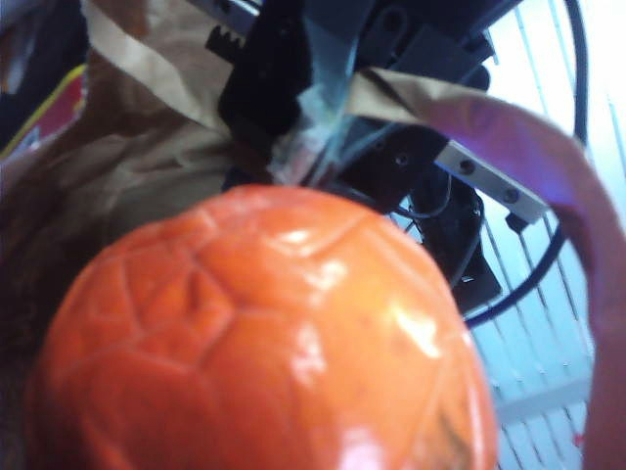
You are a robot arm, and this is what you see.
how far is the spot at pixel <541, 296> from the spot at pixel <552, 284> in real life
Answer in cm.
roughly 4.2 cm
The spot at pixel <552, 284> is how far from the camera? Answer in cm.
roughly 104.1 cm
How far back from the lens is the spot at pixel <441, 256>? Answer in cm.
roughly 35.7 cm
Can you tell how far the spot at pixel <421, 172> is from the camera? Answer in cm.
roughly 16.0 cm
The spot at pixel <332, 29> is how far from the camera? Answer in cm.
roughly 13.1 cm
